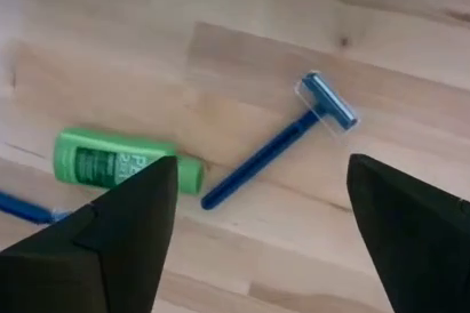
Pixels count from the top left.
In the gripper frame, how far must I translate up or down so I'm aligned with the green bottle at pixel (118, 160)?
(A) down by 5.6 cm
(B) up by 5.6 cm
(A)

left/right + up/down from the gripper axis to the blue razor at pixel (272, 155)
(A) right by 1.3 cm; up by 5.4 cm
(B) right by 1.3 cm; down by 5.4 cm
(B)

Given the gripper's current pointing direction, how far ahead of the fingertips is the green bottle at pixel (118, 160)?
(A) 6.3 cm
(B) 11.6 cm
(B)

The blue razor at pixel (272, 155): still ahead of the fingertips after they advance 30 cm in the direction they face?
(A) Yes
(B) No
(B)

